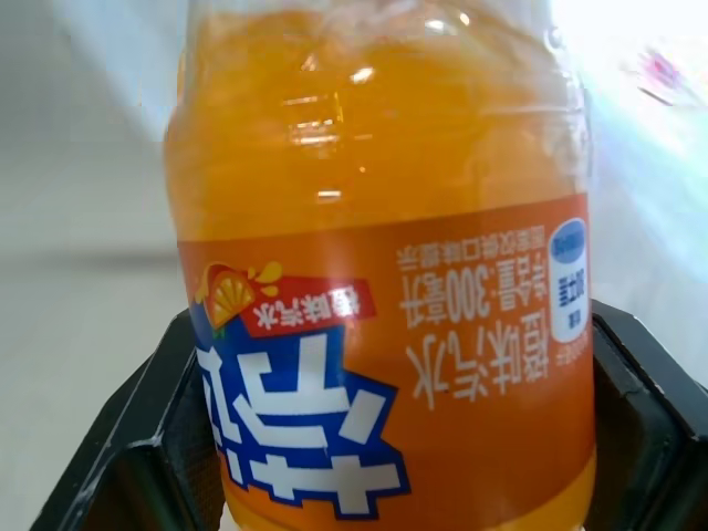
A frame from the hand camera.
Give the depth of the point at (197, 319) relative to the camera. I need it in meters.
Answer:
0.06
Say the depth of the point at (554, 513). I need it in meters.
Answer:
0.06
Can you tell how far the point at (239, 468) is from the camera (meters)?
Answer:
0.06
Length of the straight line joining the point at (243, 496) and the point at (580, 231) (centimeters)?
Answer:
6
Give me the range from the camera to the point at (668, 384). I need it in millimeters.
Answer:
61
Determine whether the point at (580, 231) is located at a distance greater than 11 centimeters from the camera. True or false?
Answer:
False.
